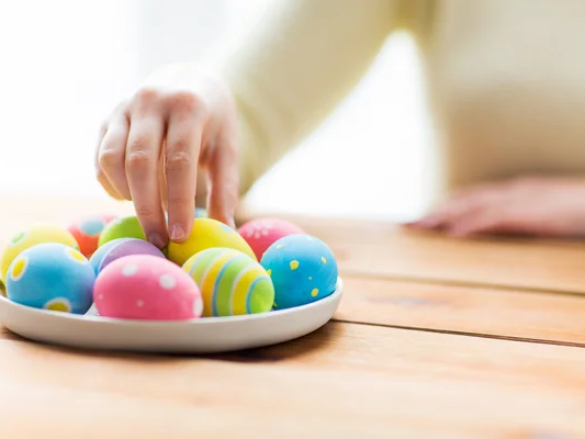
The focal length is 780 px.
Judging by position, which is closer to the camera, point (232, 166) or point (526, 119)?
point (232, 166)

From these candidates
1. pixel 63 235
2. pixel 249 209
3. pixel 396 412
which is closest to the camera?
pixel 396 412

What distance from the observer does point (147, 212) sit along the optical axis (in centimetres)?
71

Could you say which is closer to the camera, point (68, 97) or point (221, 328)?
point (221, 328)

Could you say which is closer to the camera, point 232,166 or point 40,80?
point 232,166

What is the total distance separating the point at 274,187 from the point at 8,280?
1.74 meters

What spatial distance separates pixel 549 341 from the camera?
67cm

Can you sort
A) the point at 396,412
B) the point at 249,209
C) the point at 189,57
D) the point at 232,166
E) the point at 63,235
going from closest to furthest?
1. the point at 396,412
2. the point at 63,235
3. the point at 232,166
4. the point at 249,209
5. the point at 189,57

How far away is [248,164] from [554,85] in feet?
1.80

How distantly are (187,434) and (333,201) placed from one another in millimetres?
1910

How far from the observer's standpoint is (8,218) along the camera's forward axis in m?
1.16

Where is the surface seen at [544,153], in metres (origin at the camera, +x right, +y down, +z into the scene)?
(0.44, -0.12, 1.36)

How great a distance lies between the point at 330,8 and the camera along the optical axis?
54.1 inches

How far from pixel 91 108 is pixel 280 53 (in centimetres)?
129

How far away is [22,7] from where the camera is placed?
7.78ft

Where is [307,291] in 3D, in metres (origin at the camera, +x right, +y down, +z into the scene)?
(0.01, 0.06, 0.66)

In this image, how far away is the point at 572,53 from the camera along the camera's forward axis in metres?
1.34

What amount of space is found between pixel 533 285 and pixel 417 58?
738 mm

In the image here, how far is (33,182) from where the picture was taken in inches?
101

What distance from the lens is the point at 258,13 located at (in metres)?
1.38

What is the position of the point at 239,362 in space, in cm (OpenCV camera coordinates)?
(-4, 11, 57)

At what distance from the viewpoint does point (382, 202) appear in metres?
2.31

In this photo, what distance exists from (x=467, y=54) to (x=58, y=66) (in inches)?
57.0
